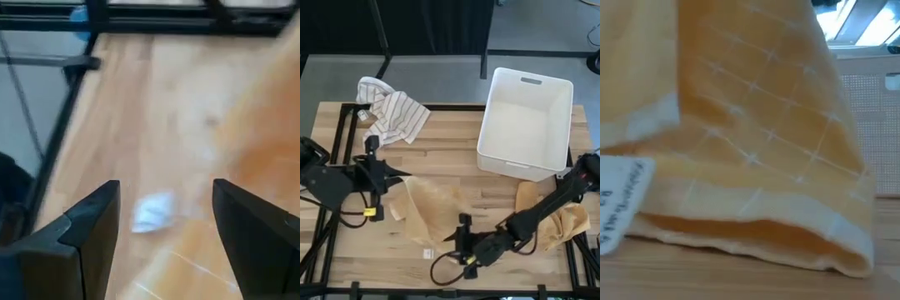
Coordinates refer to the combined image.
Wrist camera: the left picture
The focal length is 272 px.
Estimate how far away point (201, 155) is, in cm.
31.6
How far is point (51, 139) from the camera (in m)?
0.334
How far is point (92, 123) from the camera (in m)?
0.349
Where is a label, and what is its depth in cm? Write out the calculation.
Location: (151, 211)
Edge pixels: (133, 212), (173, 212)
Apparent size = 173 - 133 = 40 px
Real size ~ 4.0 cm
Depth = focal length * real size / apparent size = 272 * 4.0 / 40 = 27.2 cm
